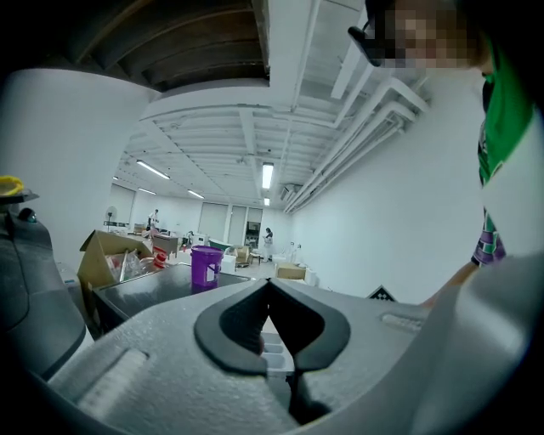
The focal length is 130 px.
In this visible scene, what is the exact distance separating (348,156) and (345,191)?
61.3 centimetres

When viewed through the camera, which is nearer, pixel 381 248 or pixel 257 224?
pixel 381 248

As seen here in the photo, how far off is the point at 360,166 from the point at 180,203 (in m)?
5.608

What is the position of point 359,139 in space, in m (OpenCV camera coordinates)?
(1.047, -0.895, 1.178)

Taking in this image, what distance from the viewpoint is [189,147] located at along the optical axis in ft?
7.299

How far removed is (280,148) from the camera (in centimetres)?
215.5

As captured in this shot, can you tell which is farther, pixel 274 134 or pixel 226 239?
pixel 226 239

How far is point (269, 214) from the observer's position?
4819 millimetres

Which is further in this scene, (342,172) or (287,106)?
(342,172)

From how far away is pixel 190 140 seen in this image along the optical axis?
2.011 metres

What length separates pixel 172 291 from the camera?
408 millimetres

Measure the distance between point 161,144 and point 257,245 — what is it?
13.658 ft

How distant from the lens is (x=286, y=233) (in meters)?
4.791

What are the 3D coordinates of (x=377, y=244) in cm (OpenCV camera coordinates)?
(127.9, 32.4, 122.8)

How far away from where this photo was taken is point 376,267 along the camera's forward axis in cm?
116.4

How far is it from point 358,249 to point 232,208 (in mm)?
4189

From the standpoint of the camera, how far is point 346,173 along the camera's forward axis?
2.072m

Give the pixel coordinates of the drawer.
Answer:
[273, 347]

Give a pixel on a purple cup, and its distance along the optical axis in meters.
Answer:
(206, 265), 0.538 meters
